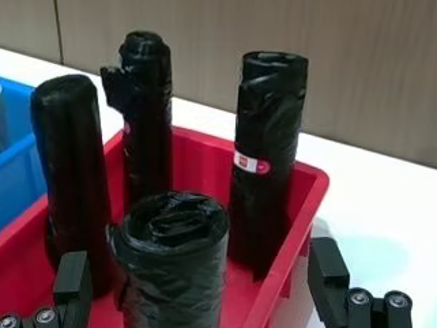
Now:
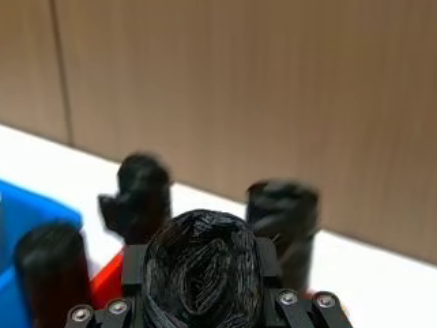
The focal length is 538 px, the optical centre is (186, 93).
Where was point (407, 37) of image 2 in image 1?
out of view
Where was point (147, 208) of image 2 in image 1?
[148, 81]
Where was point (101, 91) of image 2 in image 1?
[93, 6]
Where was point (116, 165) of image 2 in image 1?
hidden
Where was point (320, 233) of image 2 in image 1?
[301, 135]
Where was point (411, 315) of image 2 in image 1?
[384, 198]
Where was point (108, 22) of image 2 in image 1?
out of view
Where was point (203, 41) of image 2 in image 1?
out of view
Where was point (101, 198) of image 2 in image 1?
[104, 71]
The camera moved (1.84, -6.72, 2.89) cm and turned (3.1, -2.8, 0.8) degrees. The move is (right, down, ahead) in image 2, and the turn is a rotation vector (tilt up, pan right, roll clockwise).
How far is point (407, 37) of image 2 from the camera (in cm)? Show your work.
In image 1: out of view, so can't triangulate
Estimated depth ~ 43.4 cm
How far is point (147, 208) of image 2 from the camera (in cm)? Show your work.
In image 1: (148, 81)
Lens distortion: small
Without the rotation = (148, 81) rotated by (-3.1, 2.8, -0.8) degrees = (174, 110)
Disparity in y = 110 - 208 = -98 px
Pixels from centre = 110 - 93 = 17 px
Depth = (focal length * move down - pixels from centre * move ahead) / disparity = (538 * (-6.72) - 17 * 2.89) / (-98) = (-3615.36 - 49.13) / (-98) = -3664.49 / (-98) = 37.4 cm
